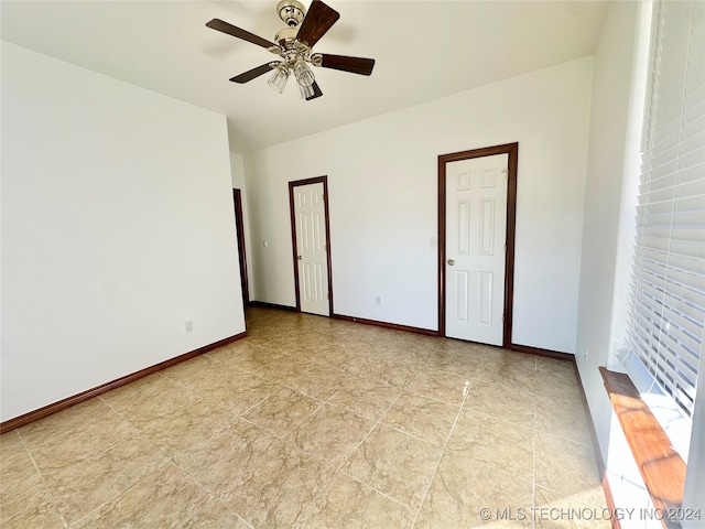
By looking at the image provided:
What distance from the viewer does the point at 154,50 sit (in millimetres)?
2100

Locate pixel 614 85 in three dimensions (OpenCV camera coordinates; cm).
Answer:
(146, -100, 156)

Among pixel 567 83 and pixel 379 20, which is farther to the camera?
pixel 567 83

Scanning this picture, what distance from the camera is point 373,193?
11.5ft

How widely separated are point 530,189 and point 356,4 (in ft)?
6.72

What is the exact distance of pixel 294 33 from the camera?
1.72m

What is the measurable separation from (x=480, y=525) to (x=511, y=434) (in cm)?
67

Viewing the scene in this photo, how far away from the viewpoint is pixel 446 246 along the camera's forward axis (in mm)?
3076

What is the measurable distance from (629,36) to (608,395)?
65.3 inches

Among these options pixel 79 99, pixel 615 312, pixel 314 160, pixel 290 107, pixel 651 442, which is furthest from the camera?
pixel 314 160

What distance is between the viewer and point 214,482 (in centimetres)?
149

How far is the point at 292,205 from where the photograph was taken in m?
4.26

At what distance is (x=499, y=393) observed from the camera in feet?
7.06

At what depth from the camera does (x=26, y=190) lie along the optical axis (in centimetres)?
200

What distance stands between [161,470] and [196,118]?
3.07m

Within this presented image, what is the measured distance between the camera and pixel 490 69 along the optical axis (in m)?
2.45

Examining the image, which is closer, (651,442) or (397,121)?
(651,442)

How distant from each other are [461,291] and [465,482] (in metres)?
1.92

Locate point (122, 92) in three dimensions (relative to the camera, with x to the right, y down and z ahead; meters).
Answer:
(-1.99, -1.50, 2.44)

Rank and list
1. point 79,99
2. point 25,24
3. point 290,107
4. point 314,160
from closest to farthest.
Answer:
1. point 25,24
2. point 79,99
3. point 290,107
4. point 314,160

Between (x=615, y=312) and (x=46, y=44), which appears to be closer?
(x=615, y=312)

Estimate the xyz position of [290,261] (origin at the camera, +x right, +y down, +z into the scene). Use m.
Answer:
(-1.00, -0.04, 4.49)

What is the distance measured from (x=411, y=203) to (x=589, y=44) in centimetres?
184
